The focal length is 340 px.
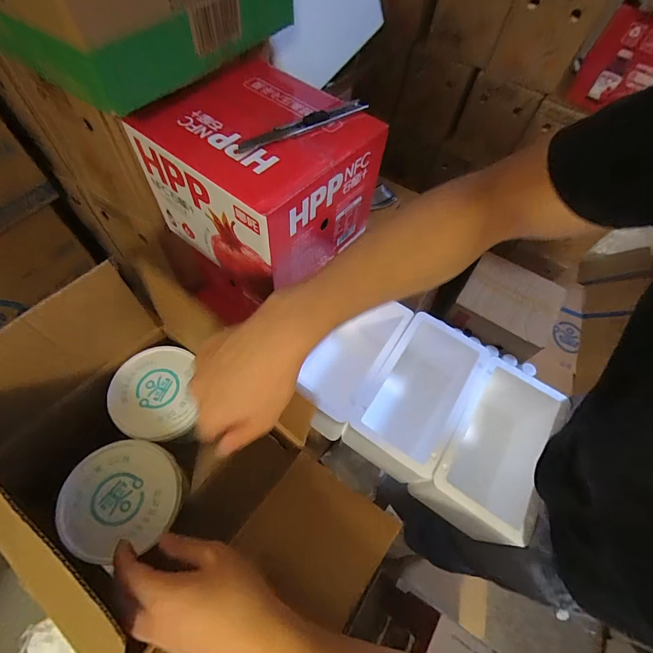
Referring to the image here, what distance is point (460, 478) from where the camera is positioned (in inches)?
29.31

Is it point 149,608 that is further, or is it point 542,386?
point 542,386

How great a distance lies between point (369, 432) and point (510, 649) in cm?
99.2

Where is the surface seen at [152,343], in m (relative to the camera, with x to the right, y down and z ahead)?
(-0.245, 0.024, 0.486)

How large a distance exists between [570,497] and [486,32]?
3.058ft

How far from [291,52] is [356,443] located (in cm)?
80.3

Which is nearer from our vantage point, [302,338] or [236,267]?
[302,338]

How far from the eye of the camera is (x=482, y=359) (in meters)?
0.667

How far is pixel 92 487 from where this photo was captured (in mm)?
382

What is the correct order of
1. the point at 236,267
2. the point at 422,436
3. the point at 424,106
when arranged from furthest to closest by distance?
the point at 424,106
the point at 422,436
the point at 236,267

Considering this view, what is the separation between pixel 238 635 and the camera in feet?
0.840

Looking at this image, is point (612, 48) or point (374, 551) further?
point (612, 48)

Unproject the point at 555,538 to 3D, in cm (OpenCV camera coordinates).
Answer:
(31.3, 28.9, 47.0)

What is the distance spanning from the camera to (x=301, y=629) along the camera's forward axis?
0.261 m

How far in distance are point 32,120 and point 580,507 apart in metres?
0.909

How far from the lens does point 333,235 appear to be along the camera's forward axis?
0.494 metres

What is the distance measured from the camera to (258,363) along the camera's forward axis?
26.4 cm

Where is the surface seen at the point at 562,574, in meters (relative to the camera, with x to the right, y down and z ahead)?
(0.304, 0.320, 0.445)

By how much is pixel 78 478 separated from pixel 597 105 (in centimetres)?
112.6

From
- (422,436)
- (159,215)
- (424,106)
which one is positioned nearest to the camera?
(159,215)

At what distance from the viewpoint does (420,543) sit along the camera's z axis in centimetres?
107.6

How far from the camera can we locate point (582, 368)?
4.229 feet

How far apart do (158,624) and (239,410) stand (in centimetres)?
16.8
